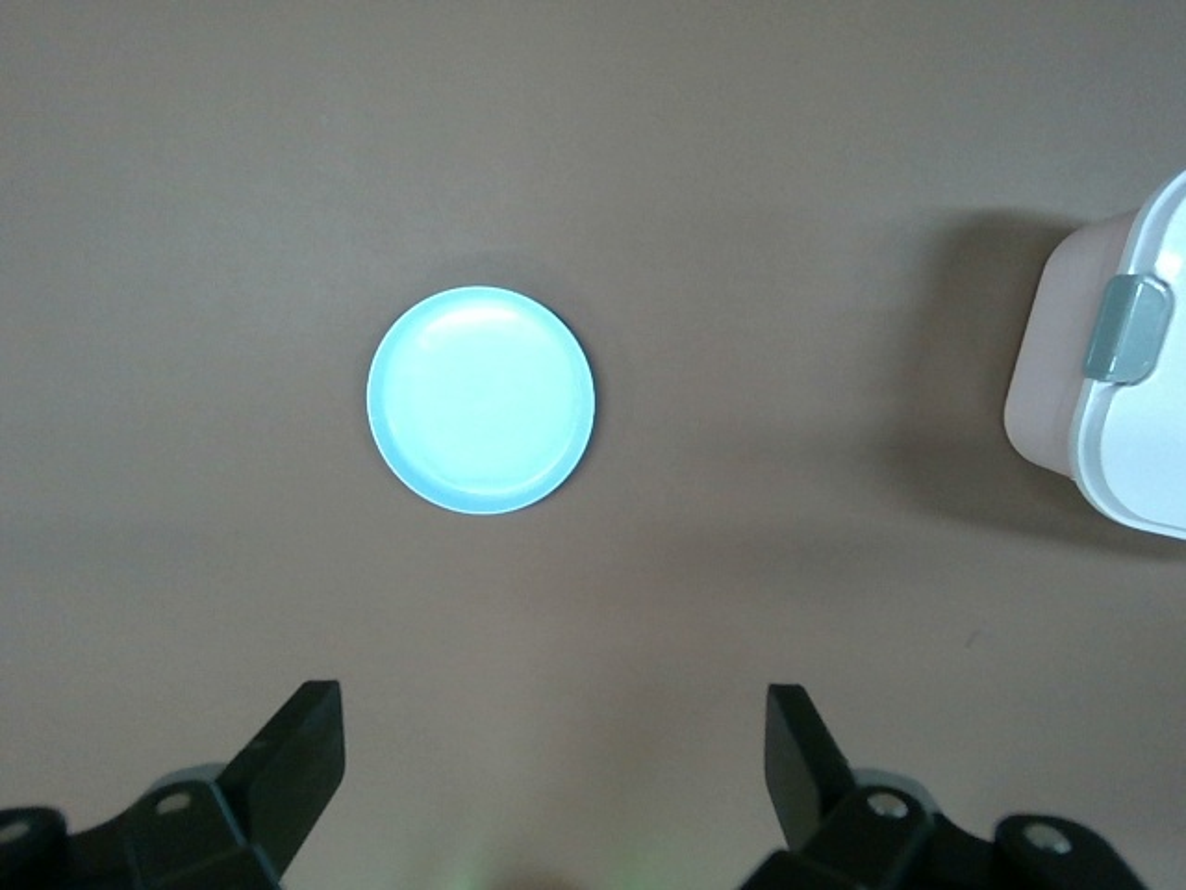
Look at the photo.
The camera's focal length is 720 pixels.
Q1. Looking at the empty blue plate, how wide is it (cm)?
A1. approx. 18.8 cm

Q2. Which one is more in the foreground, the empty blue plate or the box?
A2. the box

Q3. I'd like to know the distance between the empty blue plate located at (x=482, y=399) and the box located at (x=1131, y=399). Measure in cm.
A3. approx. 45.4 cm

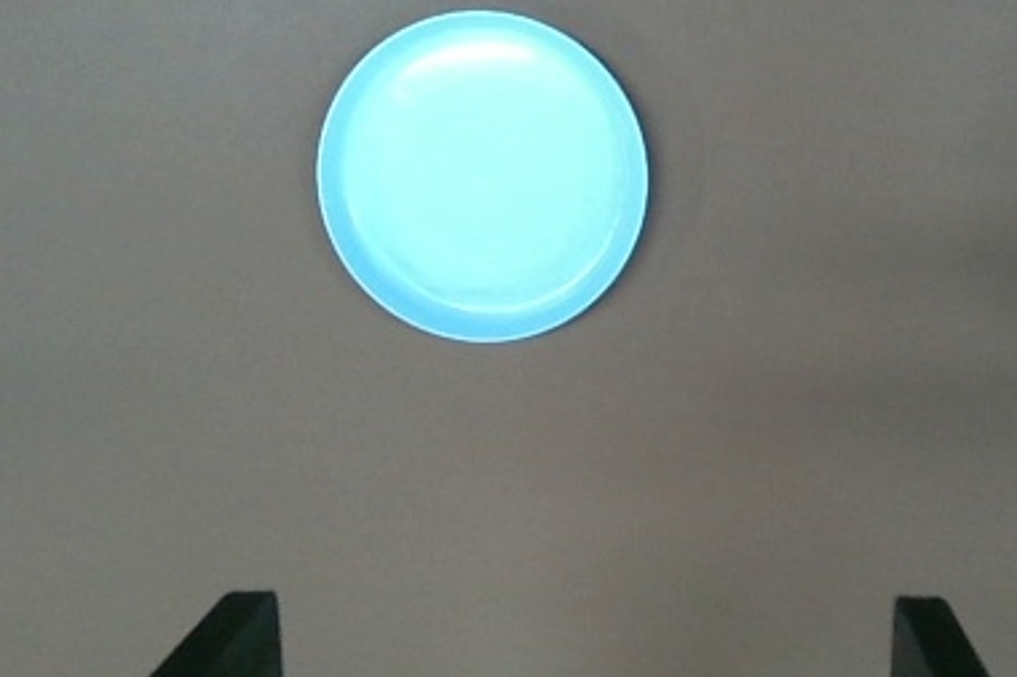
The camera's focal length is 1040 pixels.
Q4. Looking at the blue plate, how wide is it (cm)?
A4. approx. 18.8 cm

